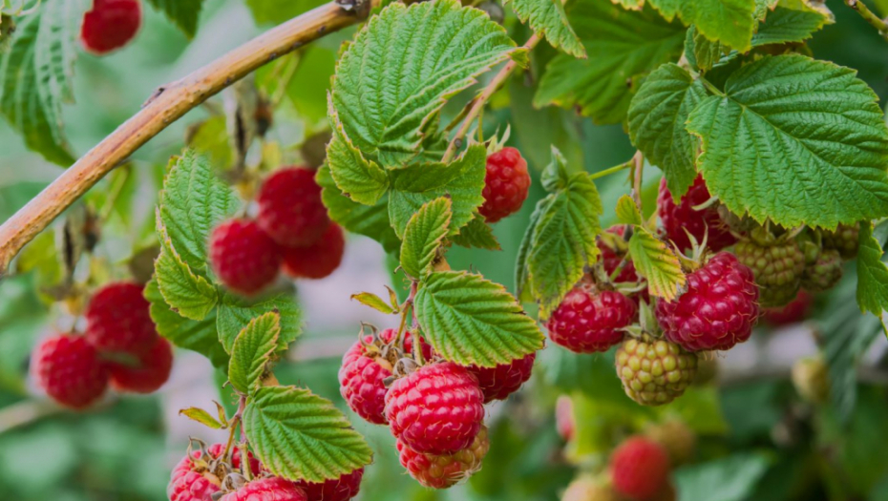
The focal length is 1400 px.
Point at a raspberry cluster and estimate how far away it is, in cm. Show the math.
Pixel: (426, 402)
Edges: (344, 356), (489, 444)
Size in the image = √((489 - 344)² + (444 - 356)²) = 170 px
True size ≈ 3.3 cm
Depth = focal length × true size / size in the image = 1400 × 3.3 / 170 = 27.2 cm
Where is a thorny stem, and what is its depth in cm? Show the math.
Pixel: (482, 101)
Edges: (441, 160), (535, 33)
Size in the image = √((535 - 441)² + (160 - 33)²) = 158 px
True size ≈ 3.2 cm
Depth = focal length × true size / size in the image = 1400 × 3.2 / 158 = 28.4 cm
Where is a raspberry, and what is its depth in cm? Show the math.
Pixel: (712, 306)
Edges: (671, 341), (751, 273)
Size in the image = √((751 - 671)² + (341 - 273)²) = 105 px
True size ≈ 2.1 cm
Depth = focal length × true size / size in the image = 1400 × 2.1 / 105 = 28.0 cm
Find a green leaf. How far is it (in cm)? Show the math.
Pixel: (560, 240)
Edges: (541, 316), (581, 173)
Size in the image = √((581 - 541)² + (316 - 173)²) = 148 px
True size ≈ 3.1 cm
Depth = focal length × true size / size in the image = 1400 × 3.1 / 148 = 29.3 cm
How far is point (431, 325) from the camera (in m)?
0.26
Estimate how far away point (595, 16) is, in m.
0.33
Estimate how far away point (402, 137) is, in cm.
27.1
